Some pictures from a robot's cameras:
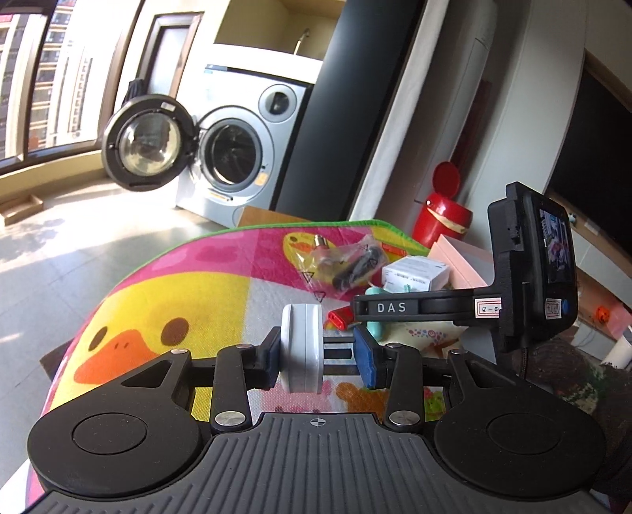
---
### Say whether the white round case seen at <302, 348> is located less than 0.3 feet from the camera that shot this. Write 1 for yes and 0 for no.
0

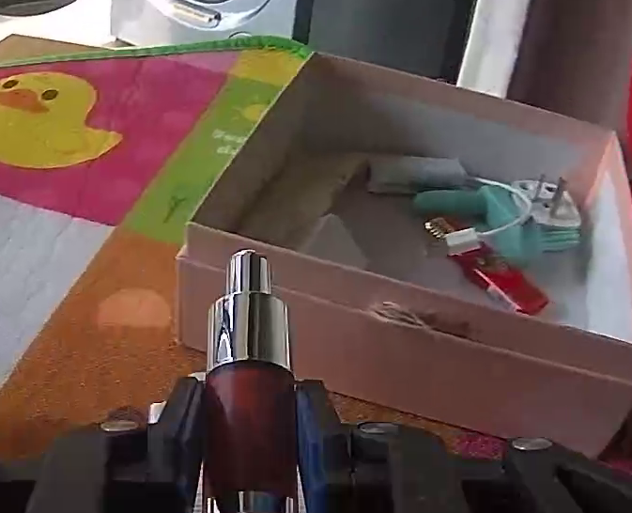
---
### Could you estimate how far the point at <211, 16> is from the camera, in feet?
5.2 feet

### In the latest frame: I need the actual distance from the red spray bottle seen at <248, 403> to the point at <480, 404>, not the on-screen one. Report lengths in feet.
0.6 feet

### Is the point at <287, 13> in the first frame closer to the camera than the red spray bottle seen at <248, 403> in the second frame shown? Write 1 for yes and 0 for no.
0

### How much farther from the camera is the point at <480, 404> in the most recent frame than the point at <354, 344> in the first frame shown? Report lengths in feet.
0.5 feet

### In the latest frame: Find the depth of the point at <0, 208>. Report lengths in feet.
1.2 feet

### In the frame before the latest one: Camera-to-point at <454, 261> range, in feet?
1.2 feet

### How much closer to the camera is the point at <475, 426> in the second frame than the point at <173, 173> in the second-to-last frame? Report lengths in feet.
3.6 feet

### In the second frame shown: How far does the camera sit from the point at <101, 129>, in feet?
1.5 feet

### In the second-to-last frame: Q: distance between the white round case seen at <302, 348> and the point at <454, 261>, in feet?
1.0 feet

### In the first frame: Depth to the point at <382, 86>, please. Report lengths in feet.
3.6 feet

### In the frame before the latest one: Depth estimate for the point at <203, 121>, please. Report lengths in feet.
4.4 feet

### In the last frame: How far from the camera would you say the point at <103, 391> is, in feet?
1.0 feet

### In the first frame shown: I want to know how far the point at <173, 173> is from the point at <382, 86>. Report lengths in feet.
3.7 feet

